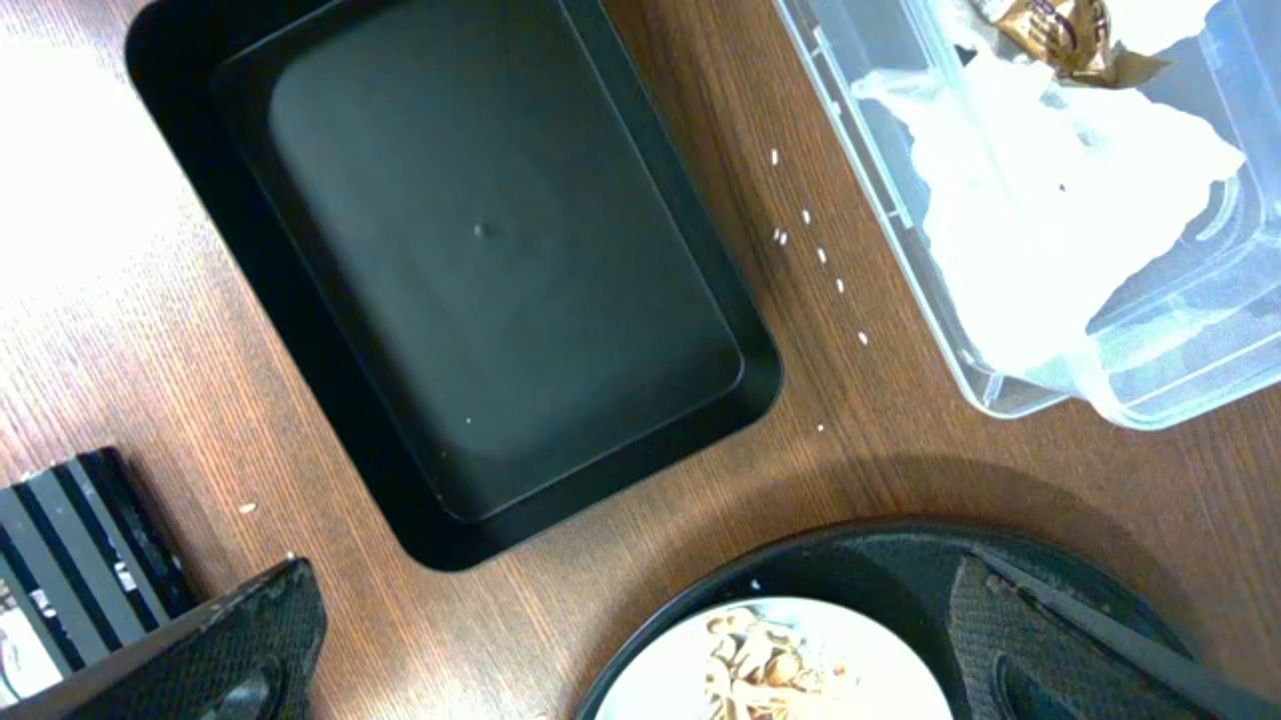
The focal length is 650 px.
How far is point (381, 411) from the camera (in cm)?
31.6
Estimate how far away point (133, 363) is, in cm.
31.4
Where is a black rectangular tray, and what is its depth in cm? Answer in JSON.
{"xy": [421, 143], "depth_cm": 30.8}
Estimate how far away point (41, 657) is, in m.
0.307
